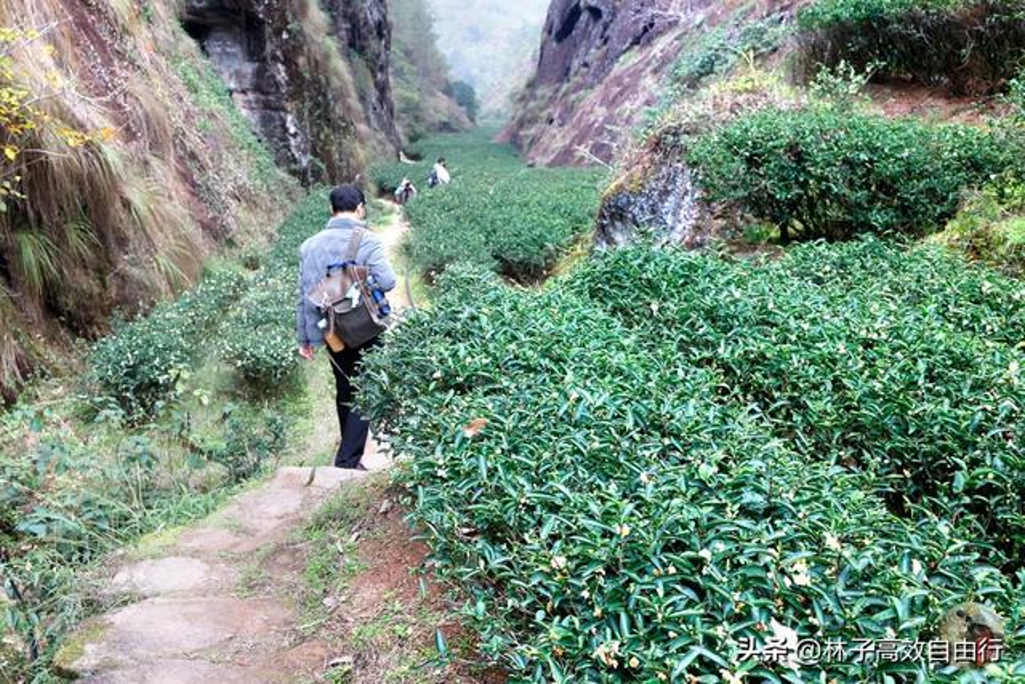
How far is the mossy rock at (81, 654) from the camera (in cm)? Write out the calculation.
Edges: (54, 671), (109, 623)
True span ≈ 25.9 cm
Apparent span = √((109 − 54)² + (671 − 623)²) = 73 px
Focal length ≈ 720 px
Distance = focal length × true span / apparent span = 720 × 25.9 / 73 = 255.5 cm
